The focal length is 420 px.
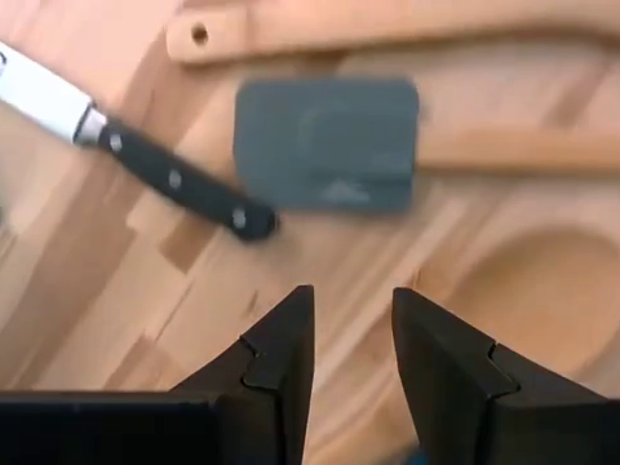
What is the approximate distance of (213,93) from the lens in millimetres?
208

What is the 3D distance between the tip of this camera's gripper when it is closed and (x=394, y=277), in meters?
0.090

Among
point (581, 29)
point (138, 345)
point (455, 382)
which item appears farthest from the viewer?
point (138, 345)

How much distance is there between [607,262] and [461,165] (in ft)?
0.247

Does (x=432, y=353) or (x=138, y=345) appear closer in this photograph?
(x=432, y=353)

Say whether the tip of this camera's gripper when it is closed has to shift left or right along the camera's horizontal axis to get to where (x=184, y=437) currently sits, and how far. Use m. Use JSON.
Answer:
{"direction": "left", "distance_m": 0.021}

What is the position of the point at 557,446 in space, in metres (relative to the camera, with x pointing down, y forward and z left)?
(0.023, 0.043, -0.026)

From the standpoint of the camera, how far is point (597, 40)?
0.581 ft

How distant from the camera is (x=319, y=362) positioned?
20.1 cm

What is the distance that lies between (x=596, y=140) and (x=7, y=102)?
0.295m

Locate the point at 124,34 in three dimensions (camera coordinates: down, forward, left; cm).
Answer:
(-10.2, 21.6, 9.6)

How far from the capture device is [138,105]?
215mm

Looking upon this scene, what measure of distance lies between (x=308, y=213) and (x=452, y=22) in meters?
0.105

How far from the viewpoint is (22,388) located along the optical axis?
23.0 centimetres

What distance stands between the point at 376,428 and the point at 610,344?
11.0 cm

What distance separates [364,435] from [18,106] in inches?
9.67

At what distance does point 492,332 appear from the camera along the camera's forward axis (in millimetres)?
183

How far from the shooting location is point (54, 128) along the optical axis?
218mm

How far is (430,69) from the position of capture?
0.190 m

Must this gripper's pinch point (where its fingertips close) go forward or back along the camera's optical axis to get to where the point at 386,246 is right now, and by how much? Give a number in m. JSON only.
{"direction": "forward", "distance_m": 0.086}

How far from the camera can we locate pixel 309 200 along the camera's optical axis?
0.194 m

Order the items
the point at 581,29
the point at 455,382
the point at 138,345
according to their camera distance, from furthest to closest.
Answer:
the point at 138,345 → the point at 581,29 → the point at 455,382

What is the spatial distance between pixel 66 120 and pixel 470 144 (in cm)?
20.0

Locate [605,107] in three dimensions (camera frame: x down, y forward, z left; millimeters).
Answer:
(-54, 178, -127)

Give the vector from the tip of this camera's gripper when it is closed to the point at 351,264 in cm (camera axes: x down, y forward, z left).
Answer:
(-0.5, 8.9, -0.9)

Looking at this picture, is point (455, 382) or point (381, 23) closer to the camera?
point (455, 382)
